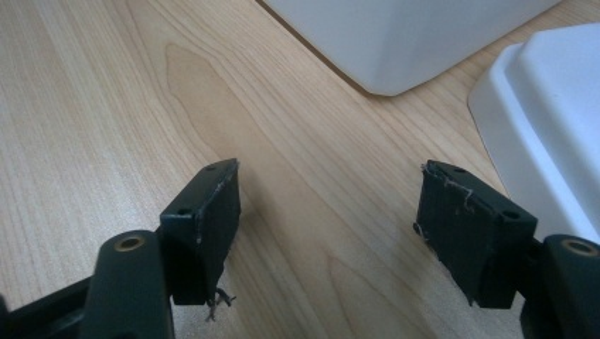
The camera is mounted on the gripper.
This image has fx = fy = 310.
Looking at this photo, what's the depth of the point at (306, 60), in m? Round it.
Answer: Close to 0.15 m.
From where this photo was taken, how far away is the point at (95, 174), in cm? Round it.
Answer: The depth is 12 cm.
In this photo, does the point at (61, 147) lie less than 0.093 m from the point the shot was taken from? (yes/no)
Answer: no
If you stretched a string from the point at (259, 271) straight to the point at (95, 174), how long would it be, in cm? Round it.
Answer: Estimated: 7 cm.
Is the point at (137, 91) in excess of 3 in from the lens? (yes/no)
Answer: yes
